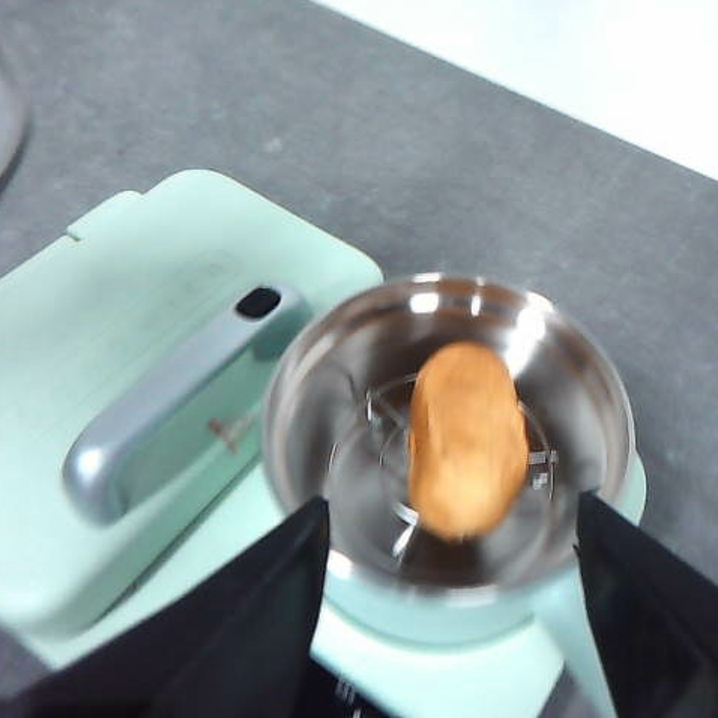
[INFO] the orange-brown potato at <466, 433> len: 8.7 cm
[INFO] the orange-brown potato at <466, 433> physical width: 5.2 cm
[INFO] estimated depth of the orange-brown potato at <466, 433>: 28.2 cm
